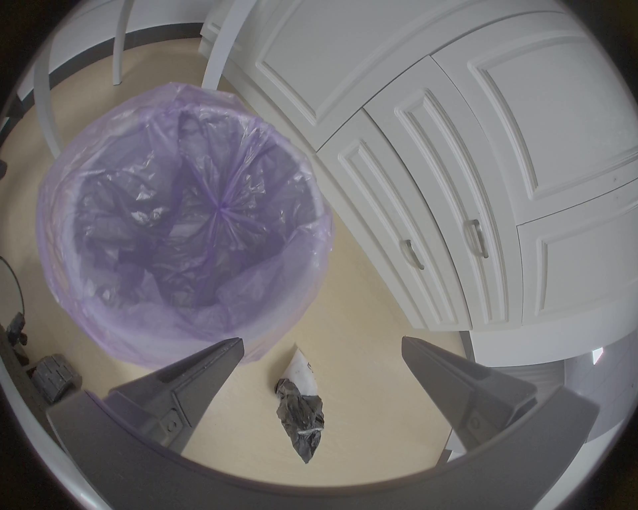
**Question:** For this photo, is pixel (x=458, y=307) or pixel (x=254, y=397) closer to the camera?
**Answer:** pixel (x=254, y=397)

**Question:** For this photo, is pixel (x=377, y=363) or pixel (x=413, y=213) closer to the camera?
**Answer:** pixel (x=413, y=213)

**Question:** For this photo, is pixel (x=399, y=126) or pixel (x=452, y=316) closer to the camera?
**Answer:** pixel (x=399, y=126)

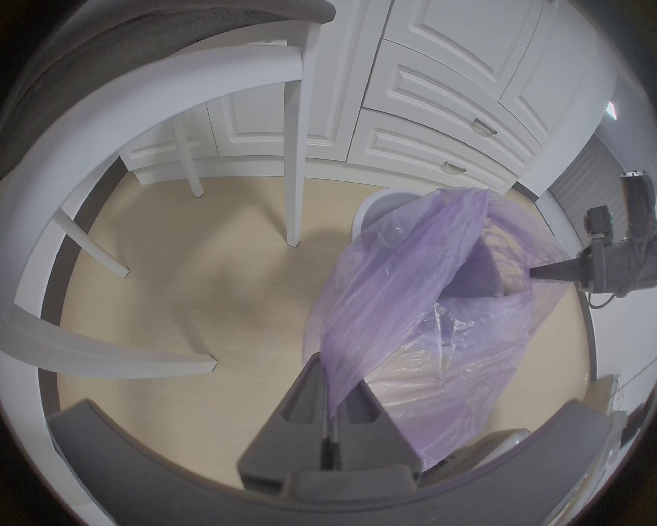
**Question:** For this photo, is pixel (x=192, y=370) or pixel (x=201, y=334) closer to the camera?
**Answer:** pixel (x=192, y=370)

**Question:** For this photo, is pixel (x=296, y=361) or pixel (x=242, y=166) closer to the camera?
**Answer:** pixel (x=296, y=361)

**Question:** For this photo, is pixel (x=282, y=376) or pixel (x=255, y=126) closer to the camera?
**Answer:** pixel (x=282, y=376)

